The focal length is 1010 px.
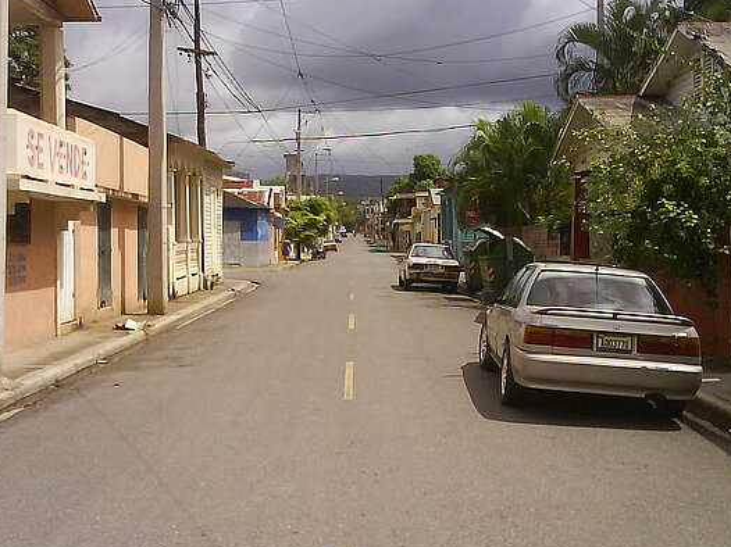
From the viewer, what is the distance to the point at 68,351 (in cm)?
1615

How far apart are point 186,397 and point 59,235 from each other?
7.86m

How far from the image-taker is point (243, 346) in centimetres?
1733

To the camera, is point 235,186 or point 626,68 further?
point 235,186

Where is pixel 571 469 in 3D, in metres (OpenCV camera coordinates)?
(1.66, 1.58, 8.10)

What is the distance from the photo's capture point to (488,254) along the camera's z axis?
29180 millimetres

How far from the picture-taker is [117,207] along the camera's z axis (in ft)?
76.3

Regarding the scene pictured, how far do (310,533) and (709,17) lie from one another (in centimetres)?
2643

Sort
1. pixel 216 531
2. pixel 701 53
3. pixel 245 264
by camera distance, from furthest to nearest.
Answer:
1. pixel 245 264
2. pixel 701 53
3. pixel 216 531

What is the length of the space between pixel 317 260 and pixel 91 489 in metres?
65.2

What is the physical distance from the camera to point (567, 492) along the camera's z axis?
7.36 m

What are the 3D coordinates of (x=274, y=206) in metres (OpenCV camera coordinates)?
(-6.16, -4.57, 68.48)

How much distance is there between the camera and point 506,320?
37.7ft

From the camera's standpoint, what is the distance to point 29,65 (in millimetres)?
32502

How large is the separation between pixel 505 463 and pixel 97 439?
3.79 metres

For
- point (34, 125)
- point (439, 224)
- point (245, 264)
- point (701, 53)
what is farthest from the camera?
point (439, 224)

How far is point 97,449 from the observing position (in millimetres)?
8969

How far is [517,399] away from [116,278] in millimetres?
14365

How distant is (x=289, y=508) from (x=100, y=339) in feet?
39.7

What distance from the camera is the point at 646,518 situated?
6.70 m

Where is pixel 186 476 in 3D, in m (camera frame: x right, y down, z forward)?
(-1.35, 1.54, 7.77)

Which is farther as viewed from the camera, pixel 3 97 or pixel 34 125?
pixel 34 125

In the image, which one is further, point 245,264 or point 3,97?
point 245,264
